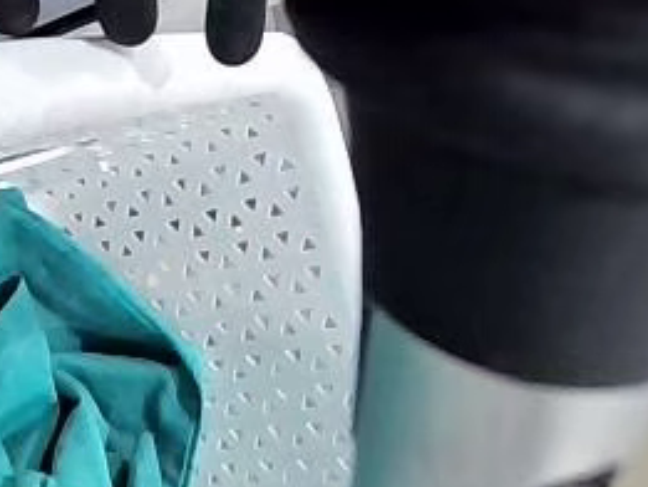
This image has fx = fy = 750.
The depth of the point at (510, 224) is 0.07 m.
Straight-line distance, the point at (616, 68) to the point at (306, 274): 0.21 m.
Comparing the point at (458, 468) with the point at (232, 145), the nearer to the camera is the point at (458, 468).
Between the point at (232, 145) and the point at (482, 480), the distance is 0.19 m.
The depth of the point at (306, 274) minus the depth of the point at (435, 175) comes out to 0.20 m.
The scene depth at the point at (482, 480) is 0.08 m.
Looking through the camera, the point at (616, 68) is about 0.06 m away.
